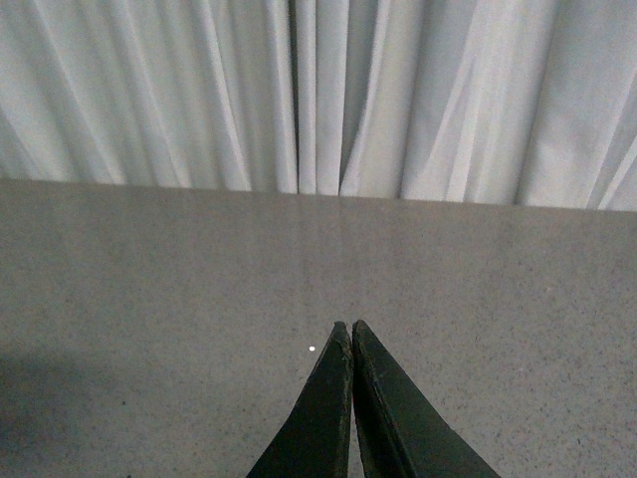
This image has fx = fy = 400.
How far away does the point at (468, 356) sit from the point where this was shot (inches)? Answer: The point at (468, 356) sits about 15.4 inches away.
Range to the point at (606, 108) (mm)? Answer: That's 519 millimetres.
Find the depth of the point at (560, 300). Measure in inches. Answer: Depth: 18.0 inches.
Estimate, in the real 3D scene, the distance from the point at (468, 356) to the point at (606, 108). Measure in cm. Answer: About 39.4 centimetres apart.
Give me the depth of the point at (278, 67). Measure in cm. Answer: Estimated at 57.0 centimetres.
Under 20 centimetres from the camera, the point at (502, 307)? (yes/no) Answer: No
